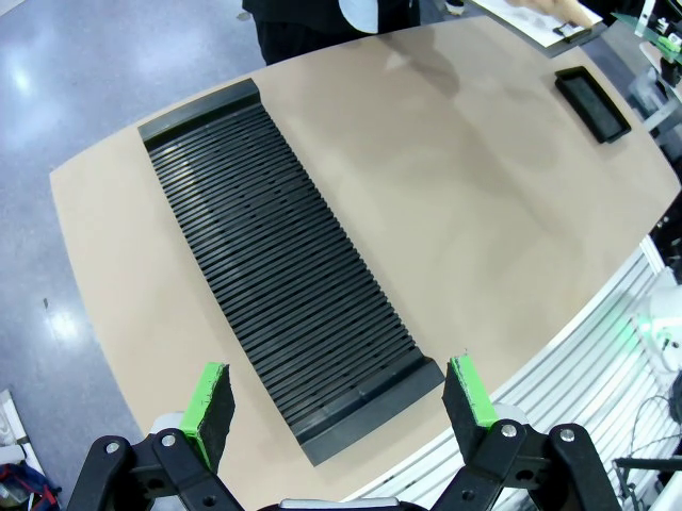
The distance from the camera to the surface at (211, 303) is 0.450m.
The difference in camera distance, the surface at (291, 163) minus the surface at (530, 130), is -0.124m.
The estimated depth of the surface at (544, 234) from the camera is 0.559m.
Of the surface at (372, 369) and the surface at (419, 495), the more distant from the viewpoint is the surface at (419, 495).
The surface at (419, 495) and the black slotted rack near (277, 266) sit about 0.444m from each other.
